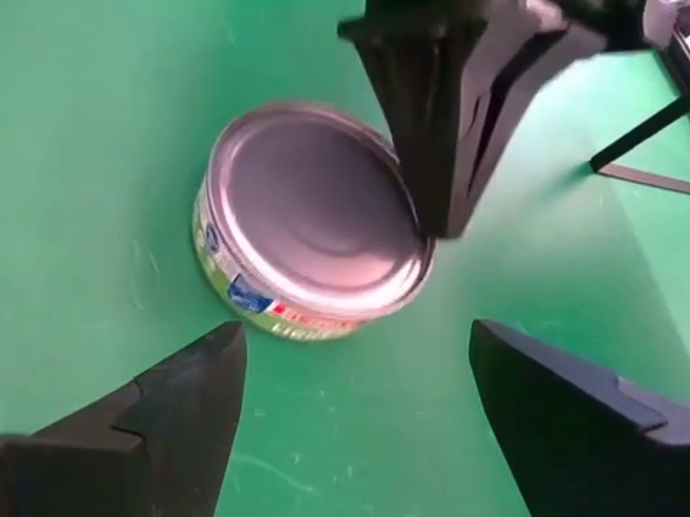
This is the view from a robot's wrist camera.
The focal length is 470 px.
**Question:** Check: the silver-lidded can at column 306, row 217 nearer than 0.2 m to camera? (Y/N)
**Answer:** Y

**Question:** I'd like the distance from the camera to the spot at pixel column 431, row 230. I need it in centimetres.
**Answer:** The depth is 16.6 cm.

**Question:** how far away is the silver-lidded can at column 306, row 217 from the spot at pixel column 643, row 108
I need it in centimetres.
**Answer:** The distance is about 40.3 cm.

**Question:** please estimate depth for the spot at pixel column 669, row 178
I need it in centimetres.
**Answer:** Roughly 38.2 cm from the viewpoint.

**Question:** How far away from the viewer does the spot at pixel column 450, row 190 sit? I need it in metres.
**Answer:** The depth is 0.158 m.

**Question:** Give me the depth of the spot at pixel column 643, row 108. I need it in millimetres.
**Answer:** Close to 421 mm.

